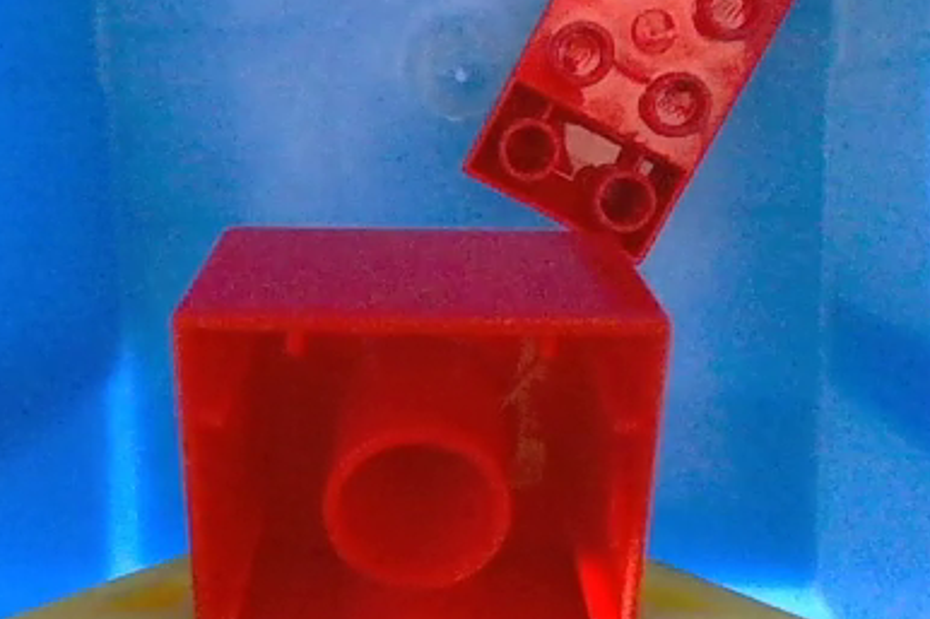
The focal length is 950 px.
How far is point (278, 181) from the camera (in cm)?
16.6
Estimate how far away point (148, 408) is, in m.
0.173
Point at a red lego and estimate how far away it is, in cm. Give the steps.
Location: (418, 526)
Edge pixels: (191, 533), (644, 533)
Span in the image = 644 - 191 = 453 px
Actual span ≈ 3.1 cm
Distance from the camera = focal length × actual span / span in the image = 950 × 3.1 / 453 = 6.5 cm
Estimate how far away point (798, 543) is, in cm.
16.9
